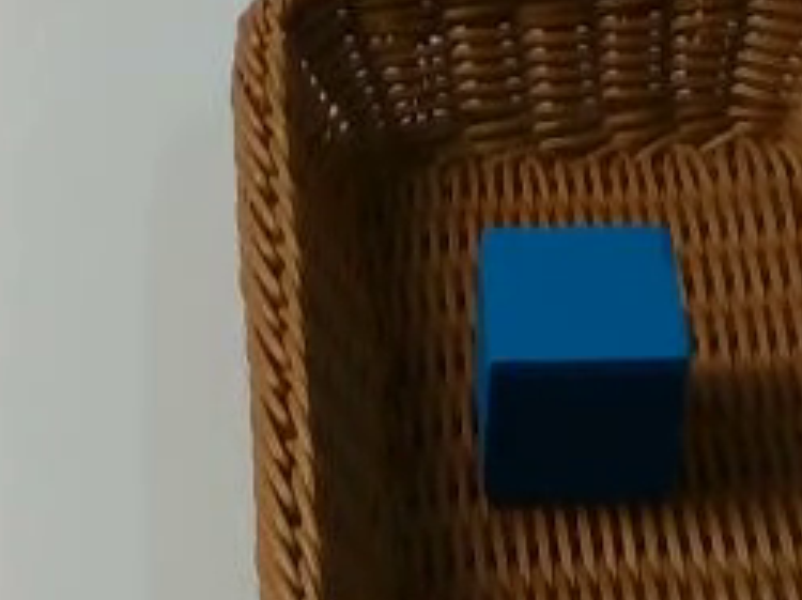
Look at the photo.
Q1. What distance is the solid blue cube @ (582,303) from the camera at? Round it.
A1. ~49 cm

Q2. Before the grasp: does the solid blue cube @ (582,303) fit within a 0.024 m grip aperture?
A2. No

